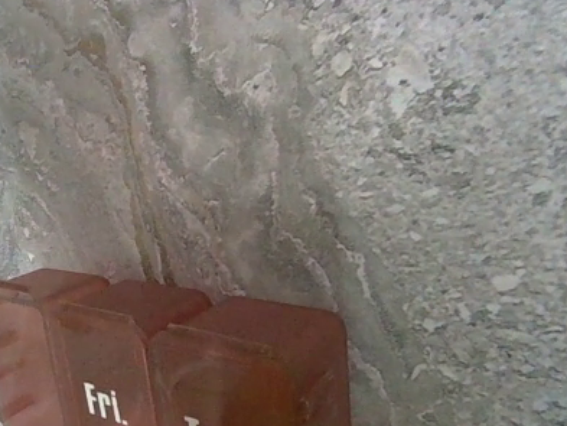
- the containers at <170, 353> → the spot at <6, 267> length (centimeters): 9.0
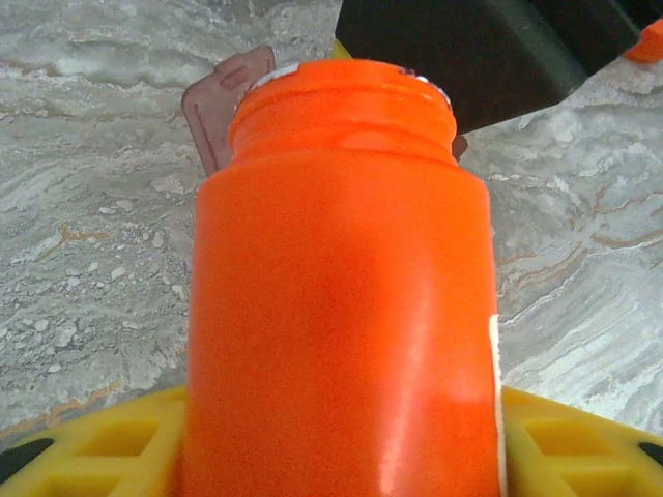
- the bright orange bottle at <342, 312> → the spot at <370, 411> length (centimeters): 1.3
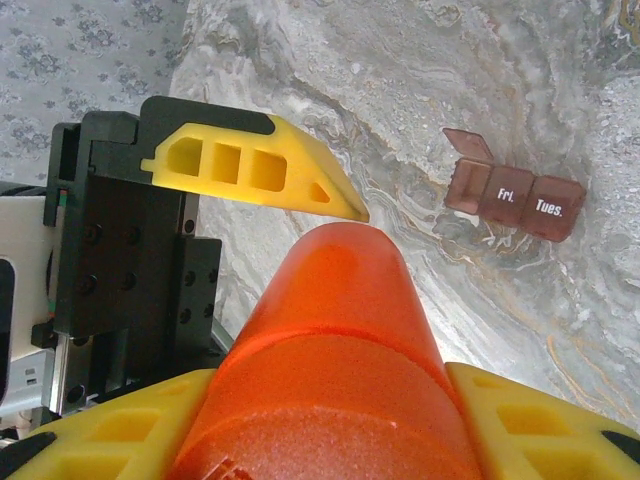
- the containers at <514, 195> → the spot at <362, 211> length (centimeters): 18.9
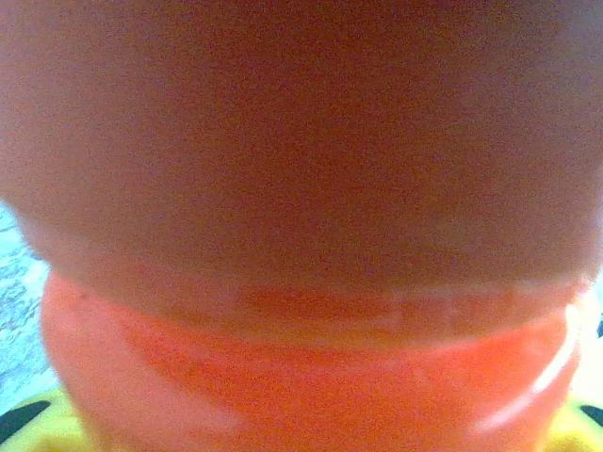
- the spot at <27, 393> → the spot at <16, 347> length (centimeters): 3.9
